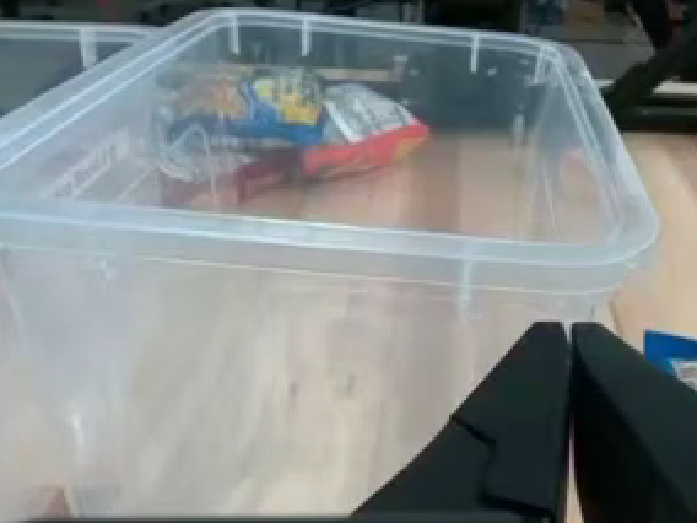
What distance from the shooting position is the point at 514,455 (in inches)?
2.66

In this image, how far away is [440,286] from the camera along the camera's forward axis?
0.209m

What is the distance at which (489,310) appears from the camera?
209 millimetres

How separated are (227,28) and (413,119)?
4.22 inches

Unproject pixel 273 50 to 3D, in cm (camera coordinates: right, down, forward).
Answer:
(-3.7, -11.0, 42.2)

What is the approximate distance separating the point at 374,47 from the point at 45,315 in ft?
0.789

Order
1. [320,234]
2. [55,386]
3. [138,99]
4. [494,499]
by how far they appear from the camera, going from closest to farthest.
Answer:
[494,499] → [320,234] → [55,386] → [138,99]

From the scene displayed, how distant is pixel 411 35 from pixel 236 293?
23.7 centimetres

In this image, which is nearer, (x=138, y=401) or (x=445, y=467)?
(x=445, y=467)

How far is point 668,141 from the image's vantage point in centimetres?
72.0

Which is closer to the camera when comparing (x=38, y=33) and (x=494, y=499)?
(x=494, y=499)

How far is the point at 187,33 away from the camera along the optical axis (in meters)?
0.393

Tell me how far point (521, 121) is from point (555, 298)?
0.243 m

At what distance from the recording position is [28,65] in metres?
0.434

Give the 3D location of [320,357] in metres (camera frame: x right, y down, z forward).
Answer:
(-0.007, 0.028, 0.241)

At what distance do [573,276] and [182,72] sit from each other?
9.55 inches

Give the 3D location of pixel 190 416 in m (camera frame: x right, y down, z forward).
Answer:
(-0.049, 0.049, 0.269)

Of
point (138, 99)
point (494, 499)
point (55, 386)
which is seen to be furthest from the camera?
point (138, 99)

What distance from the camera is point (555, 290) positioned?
20.1 cm

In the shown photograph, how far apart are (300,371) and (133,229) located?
0.219 ft

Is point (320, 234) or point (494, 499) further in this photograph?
point (320, 234)

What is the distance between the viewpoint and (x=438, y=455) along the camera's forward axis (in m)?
0.069

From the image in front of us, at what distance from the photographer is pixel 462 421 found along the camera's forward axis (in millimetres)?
76
